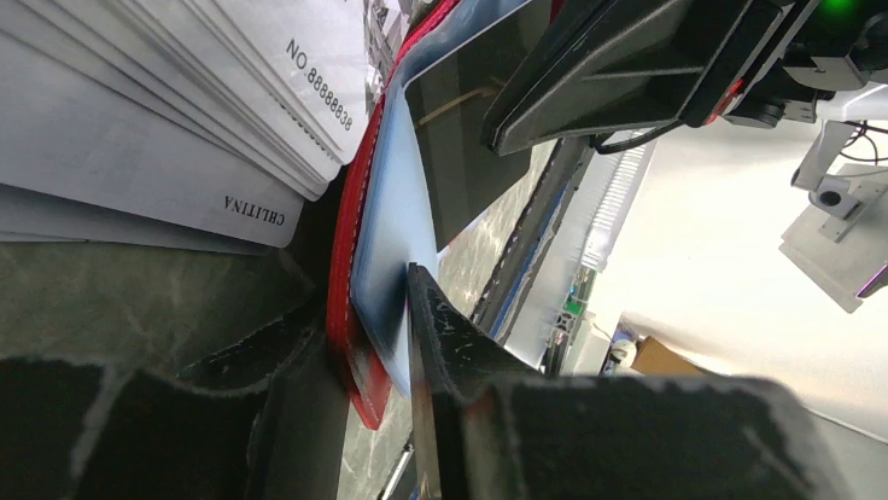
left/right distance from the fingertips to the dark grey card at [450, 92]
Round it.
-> 2 cm right.
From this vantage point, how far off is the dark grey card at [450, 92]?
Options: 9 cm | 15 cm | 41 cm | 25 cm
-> 15 cm
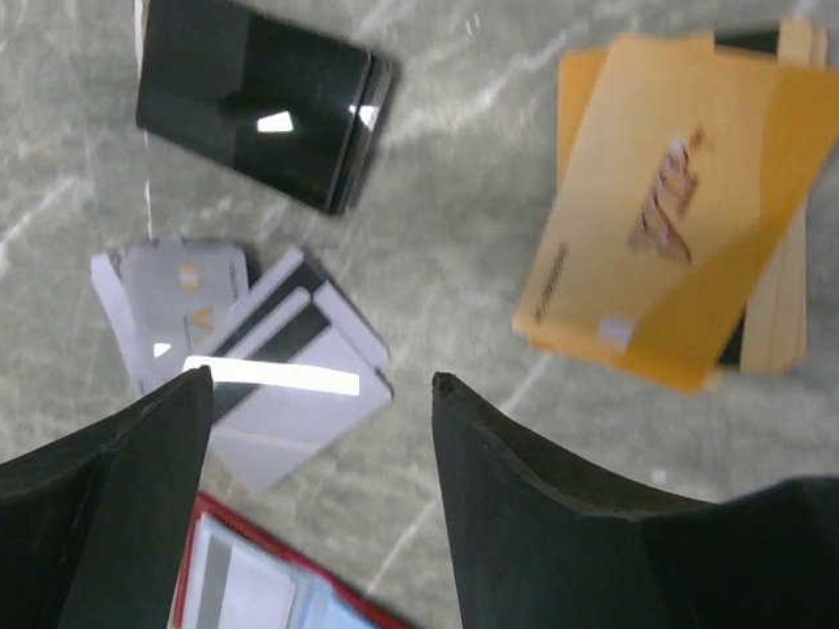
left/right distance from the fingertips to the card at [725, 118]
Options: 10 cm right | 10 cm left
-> 10 cm right
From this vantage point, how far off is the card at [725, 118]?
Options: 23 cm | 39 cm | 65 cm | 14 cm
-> 14 cm
